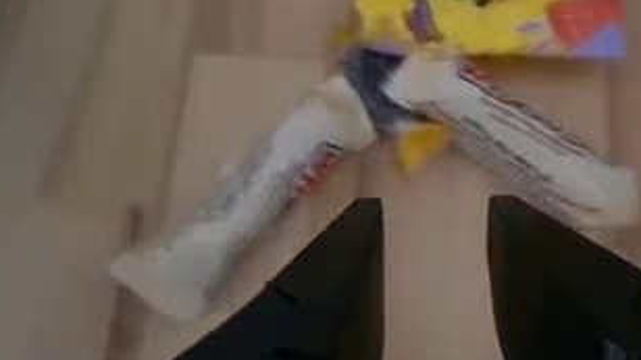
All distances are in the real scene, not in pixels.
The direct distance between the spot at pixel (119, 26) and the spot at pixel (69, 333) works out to 9.6 cm.
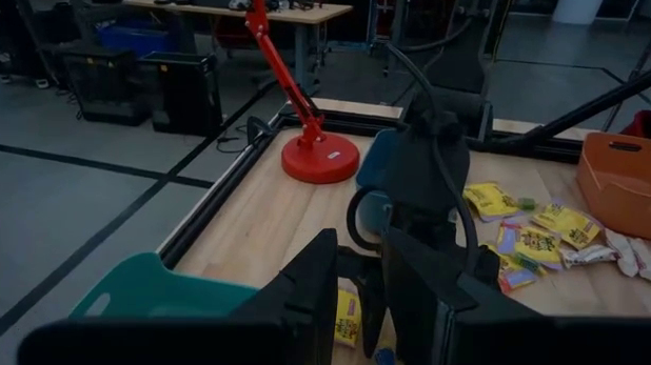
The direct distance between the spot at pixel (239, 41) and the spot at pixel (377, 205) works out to 336.9 cm.
